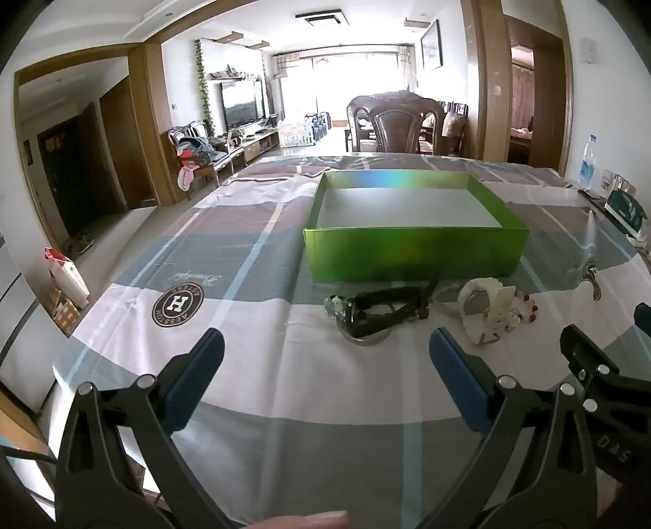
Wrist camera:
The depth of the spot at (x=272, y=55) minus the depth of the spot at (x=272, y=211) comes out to 399 centimeters.
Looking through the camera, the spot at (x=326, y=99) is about 501 centimeters away.
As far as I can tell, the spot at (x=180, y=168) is 275 centimeters from the camera.
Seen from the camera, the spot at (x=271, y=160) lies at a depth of 79 centimeters.
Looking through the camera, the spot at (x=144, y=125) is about 221 centimeters away.
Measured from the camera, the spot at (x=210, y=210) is 52 centimeters away.
